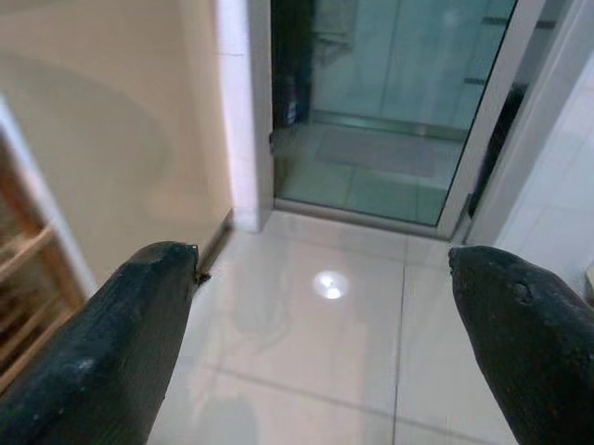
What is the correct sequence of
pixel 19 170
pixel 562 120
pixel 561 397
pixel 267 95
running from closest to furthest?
pixel 561 397 → pixel 19 170 → pixel 562 120 → pixel 267 95

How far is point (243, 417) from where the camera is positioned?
81.3 centimetres

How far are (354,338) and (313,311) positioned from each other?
0.130 metres

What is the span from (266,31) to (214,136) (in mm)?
285

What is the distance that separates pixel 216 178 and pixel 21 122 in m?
0.545

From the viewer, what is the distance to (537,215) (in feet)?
2.999

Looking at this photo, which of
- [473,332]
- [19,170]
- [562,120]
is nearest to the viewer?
[473,332]

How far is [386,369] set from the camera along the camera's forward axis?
0.889 metres

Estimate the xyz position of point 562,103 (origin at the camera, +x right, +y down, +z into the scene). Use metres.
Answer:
(0.560, -0.242, 0.790)

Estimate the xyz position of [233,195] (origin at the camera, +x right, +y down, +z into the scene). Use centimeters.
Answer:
(-19.0, -6.8, 112.4)

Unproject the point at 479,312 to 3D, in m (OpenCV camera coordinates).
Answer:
(0.042, 0.022, 0.086)

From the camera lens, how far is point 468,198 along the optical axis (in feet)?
3.544

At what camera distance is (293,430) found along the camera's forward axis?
0.795 m

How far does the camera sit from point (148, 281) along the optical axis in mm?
71

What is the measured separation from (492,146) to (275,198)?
27.31 inches

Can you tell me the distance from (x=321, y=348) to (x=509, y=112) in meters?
0.747

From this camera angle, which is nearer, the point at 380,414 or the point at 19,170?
the point at 19,170

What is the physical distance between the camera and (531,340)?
6.7 centimetres

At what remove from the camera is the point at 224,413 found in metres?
0.818

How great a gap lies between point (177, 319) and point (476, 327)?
6.9 cm

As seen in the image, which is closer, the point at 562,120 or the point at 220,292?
the point at 562,120

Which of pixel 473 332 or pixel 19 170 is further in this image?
pixel 19 170

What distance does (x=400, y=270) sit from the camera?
44.67 inches
